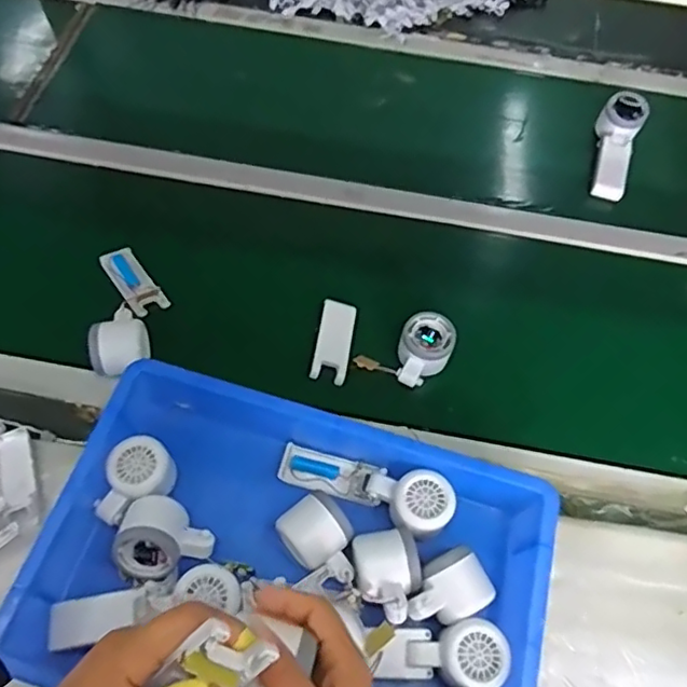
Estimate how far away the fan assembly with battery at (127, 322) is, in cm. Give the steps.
Edges: (129, 247), (108, 378)
True span ≈ 15.3 cm
Apparent span = √((129 − 108)² + (378 − 247)²) = 133 px
Focal length ≈ 620 px
Distance = focal length × true span / apparent span = 620 × 15.3 / 133 = 71.3 cm
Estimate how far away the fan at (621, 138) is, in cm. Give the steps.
Edges: (630, 90), (596, 198)
True span ≈ 16.0 cm
Apparent span = √((630 − 596)² + (198 − 90)²) = 113 px
Distance = focal length × true span / apparent span = 620 × 16.0 / 113 = 87.8 cm
